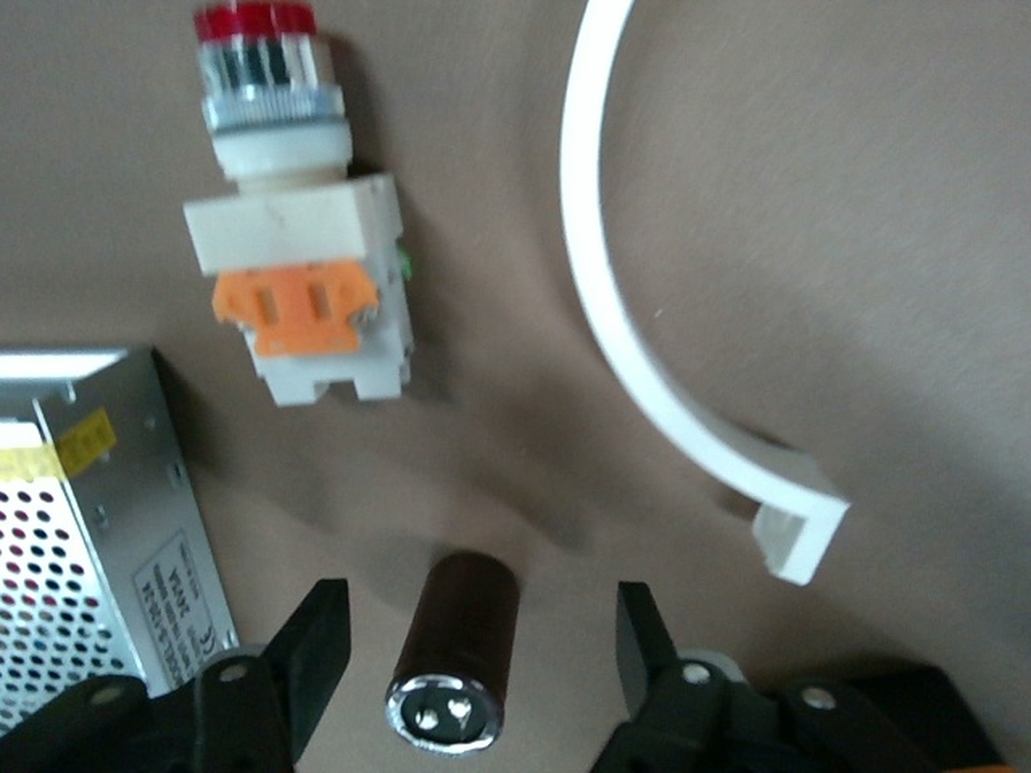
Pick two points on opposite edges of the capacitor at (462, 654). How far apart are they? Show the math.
Real size ~ 2.8 cm
Edges: (407, 636), (509, 670)
Size in the image = sqrt((509 - 407)**2 + (670 - 636)**2) = 108 px
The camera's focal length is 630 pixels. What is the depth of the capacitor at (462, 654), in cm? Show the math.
Distance = focal length * real size / size in the image = 630 * 2.8 / 108 = 16.3 cm
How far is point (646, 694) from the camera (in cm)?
11.5
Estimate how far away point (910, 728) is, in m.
0.176
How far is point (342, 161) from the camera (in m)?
0.126
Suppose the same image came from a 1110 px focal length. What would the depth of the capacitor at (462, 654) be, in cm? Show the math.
Distance = focal length * real size / size in the image = 1110 * 2.8 / 108 = 28.8 cm
